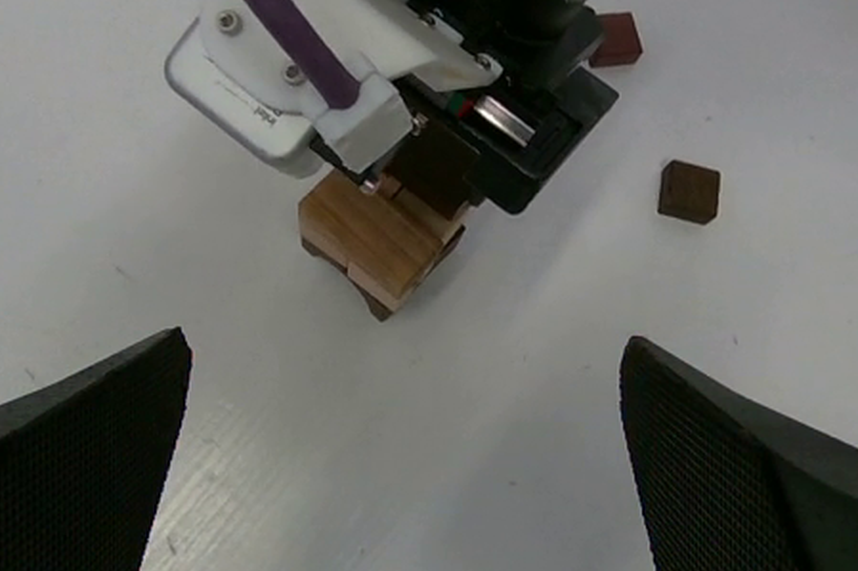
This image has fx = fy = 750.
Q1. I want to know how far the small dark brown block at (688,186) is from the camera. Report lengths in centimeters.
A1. 42.2

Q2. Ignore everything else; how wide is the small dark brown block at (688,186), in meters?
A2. 0.032

